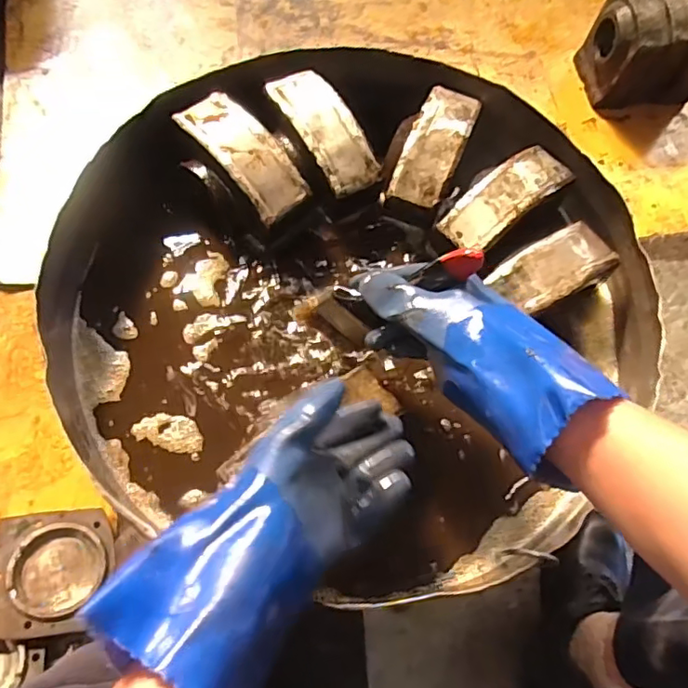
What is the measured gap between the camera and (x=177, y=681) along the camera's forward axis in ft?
0.892

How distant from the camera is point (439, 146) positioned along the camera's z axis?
61.9 cm

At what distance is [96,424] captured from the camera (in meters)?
0.553

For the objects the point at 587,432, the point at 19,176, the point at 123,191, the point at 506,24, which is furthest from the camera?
the point at 506,24

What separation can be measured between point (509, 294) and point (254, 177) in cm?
28.7

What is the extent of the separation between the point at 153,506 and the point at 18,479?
18.83 inches

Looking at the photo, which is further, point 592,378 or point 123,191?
point 123,191

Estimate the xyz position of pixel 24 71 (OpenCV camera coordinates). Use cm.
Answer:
(-66.1, -56.5, 117.8)

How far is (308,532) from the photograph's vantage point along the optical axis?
351 mm

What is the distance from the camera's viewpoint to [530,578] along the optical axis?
0.825 m

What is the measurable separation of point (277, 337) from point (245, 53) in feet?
3.025

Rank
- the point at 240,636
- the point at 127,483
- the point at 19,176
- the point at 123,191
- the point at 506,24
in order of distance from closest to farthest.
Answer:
the point at 240,636
the point at 127,483
the point at 123,191
the point at 19,176
the point at 506,24

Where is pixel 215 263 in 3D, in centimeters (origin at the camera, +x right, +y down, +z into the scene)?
(-14.2, -8.9, 62.7)

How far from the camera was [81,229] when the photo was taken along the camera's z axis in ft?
1.868

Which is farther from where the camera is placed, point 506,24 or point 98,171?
point 506,24

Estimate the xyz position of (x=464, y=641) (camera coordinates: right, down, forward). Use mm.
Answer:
(167, 411, 788)

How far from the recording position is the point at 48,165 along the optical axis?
1.106m

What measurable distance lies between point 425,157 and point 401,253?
10.6 cm

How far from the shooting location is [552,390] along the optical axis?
35.2cm

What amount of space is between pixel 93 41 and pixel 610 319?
3.954 feet

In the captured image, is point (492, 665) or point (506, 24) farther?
point (506, 24)

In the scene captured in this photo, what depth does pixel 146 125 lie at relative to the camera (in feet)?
1.973

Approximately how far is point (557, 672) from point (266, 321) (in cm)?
56.3
